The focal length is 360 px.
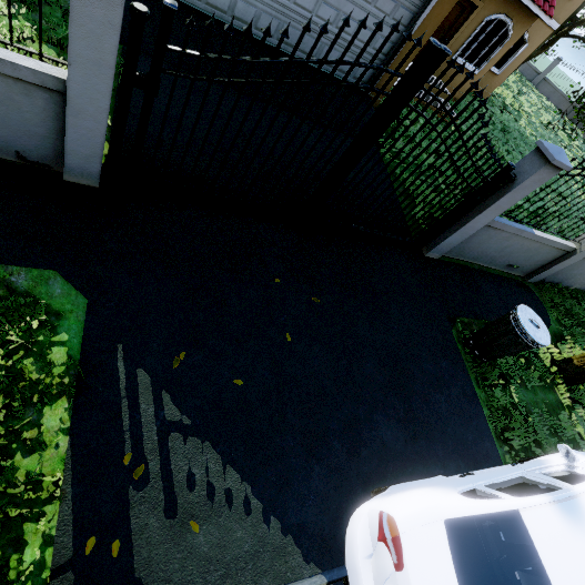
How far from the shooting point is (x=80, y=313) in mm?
3226

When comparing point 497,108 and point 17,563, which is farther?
point 497,108

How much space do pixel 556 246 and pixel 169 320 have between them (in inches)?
317

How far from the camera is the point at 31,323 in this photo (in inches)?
117

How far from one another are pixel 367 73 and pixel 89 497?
29.8 feet

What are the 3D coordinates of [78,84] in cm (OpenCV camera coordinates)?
(-188, -182, 295)

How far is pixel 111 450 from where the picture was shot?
2885 millimetres

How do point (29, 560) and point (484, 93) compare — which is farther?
point (484, 93)

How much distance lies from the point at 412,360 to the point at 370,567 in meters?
2.80

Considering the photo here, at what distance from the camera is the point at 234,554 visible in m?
3.04

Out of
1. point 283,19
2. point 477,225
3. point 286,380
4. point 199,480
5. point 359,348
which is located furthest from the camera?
point 283,19

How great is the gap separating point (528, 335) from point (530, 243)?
3.14m

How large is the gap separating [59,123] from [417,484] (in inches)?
192

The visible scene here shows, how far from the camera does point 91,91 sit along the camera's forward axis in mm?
3024

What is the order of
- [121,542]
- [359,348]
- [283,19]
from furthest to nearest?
[283,19] → [359,348] → [121,542]

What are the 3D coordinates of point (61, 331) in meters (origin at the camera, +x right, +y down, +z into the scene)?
(-2.05, 0.34, 3.08)

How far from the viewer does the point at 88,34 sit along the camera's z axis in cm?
265

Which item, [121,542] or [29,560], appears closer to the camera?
[29,560]

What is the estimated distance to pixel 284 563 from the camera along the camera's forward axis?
3208mm

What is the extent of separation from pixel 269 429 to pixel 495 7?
46.0ft

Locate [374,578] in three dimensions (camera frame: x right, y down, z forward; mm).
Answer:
(628, 2214, 2884)

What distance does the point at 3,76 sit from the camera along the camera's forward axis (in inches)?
114

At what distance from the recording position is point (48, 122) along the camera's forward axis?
3312 millimetres
